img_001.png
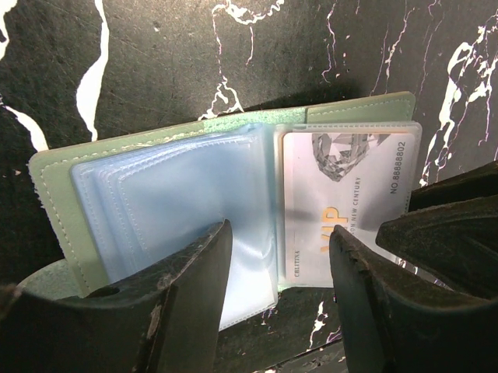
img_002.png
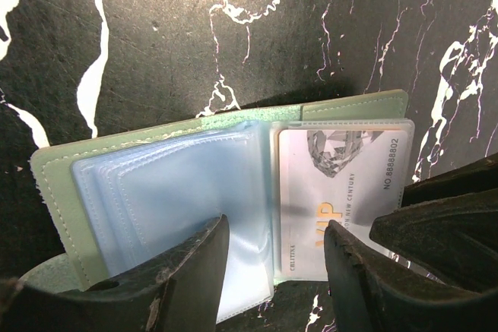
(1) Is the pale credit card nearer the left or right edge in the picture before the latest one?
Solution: Right.
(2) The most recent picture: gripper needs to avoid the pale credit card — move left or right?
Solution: Left.
